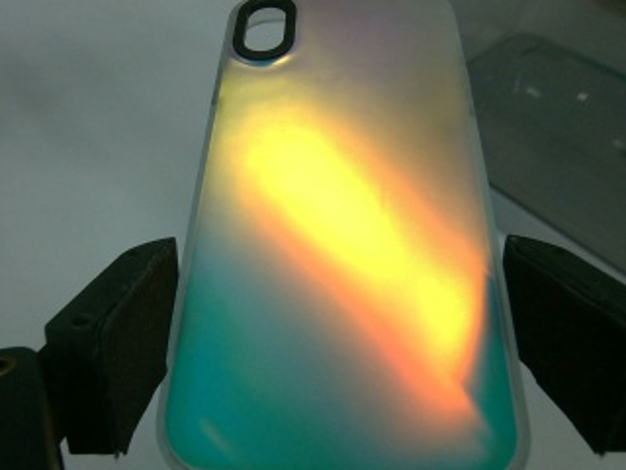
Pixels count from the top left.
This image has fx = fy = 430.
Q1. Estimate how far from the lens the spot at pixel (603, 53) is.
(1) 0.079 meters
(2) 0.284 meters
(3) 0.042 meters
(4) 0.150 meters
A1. (2)

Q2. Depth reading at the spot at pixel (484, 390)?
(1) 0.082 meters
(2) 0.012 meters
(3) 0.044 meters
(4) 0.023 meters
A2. (1)

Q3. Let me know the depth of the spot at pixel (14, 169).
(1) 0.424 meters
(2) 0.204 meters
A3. (2)

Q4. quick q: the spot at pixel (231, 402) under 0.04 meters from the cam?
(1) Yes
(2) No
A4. (2)

